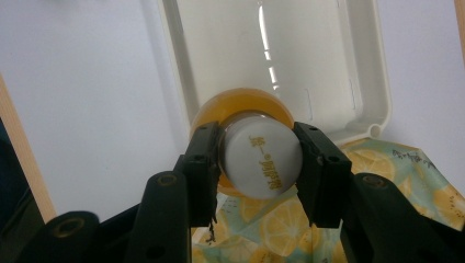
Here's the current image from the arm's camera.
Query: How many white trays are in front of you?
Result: One
Query: In this picture, how far from the camera is the half-hidden bottle at (261, 159)? [cm]
Result: 8.9
Query: Could you tell me the width of the half-hidden bottle at (261, 159)? [cm]
Result: 3.0
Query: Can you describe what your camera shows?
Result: My black gripper fingers are on either side of an orange bottle or jar with a round white cap that has gold lettering on it. Behind it is a shallow white tray on a pale surface. A cloth or sheet printed with yellow lemon slices lies at the lower right.
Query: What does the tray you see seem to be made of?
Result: Plastic
